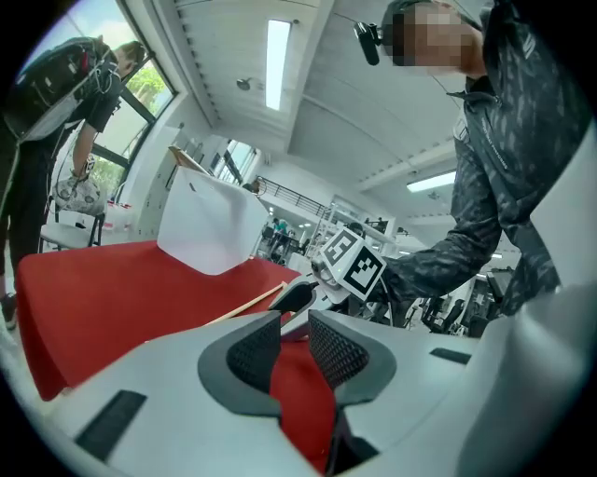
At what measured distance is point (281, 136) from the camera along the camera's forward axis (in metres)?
2.67

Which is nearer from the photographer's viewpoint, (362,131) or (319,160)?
(362,131)

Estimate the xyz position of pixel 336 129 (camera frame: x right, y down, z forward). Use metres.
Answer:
(0.636, -1.863, 1.990)

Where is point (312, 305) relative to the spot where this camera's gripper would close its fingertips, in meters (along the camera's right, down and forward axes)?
(0.013, 0.044, 0.088)

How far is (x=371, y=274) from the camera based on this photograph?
181 millimetres

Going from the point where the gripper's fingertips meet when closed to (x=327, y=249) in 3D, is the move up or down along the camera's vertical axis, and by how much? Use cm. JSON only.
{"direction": "up", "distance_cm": 3.8}

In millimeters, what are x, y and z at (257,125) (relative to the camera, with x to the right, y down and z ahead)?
(-872, -2468, 2480)

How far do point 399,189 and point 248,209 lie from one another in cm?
351.7

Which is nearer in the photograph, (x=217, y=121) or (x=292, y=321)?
(x=292, y=321)

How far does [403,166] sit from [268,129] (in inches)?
108.79

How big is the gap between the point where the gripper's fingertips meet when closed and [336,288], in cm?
9.3

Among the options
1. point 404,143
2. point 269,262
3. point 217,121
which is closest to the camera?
point 269,262

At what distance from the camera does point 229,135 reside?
8.963 feet

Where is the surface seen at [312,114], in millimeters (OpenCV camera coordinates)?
(231, -2030, 1822)

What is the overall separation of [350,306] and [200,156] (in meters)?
3.44

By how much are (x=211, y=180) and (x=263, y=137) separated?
335.8 centimetres

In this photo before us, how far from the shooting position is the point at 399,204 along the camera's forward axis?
324.8 cm

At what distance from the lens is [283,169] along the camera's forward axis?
4.58 m

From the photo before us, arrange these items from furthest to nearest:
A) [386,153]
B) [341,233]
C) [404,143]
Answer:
[386,153] → [404,143] → [341,233]

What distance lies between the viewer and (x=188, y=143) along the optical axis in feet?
5.92

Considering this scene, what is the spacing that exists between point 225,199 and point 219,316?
0.27 meters

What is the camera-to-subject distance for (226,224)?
0.35 m

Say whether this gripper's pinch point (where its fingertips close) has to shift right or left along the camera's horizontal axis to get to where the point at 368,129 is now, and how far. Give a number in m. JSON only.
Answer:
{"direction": "right", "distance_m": 1.064}

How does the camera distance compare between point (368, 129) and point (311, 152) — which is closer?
point (368, 129)

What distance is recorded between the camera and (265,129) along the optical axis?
2582 mm

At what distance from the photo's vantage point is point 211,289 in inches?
10.92

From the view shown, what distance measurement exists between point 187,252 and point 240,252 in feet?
0.58
